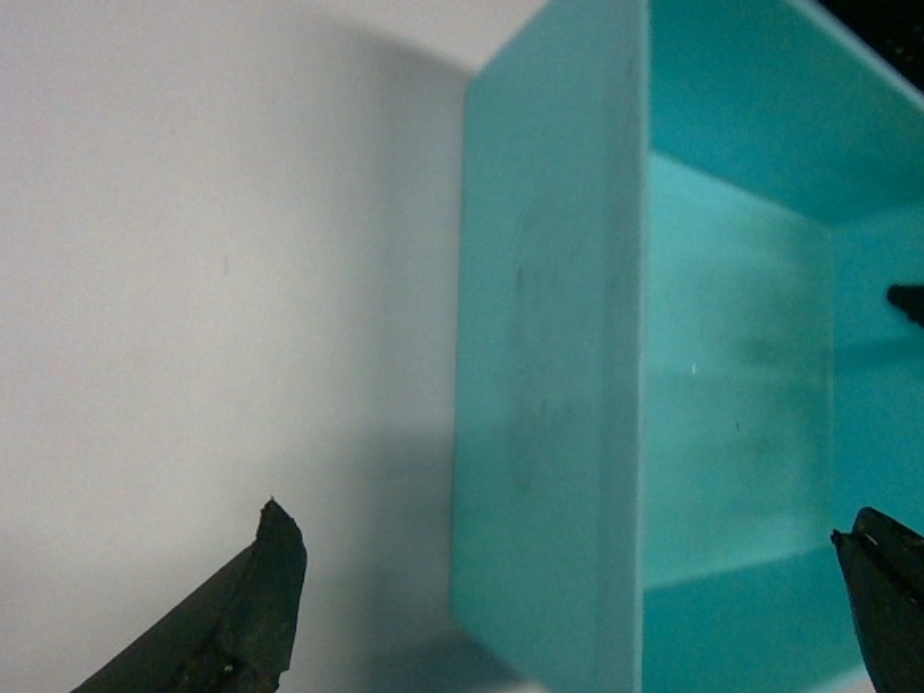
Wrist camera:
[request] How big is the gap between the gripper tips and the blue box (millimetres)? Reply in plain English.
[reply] 292 mm in a straight line.
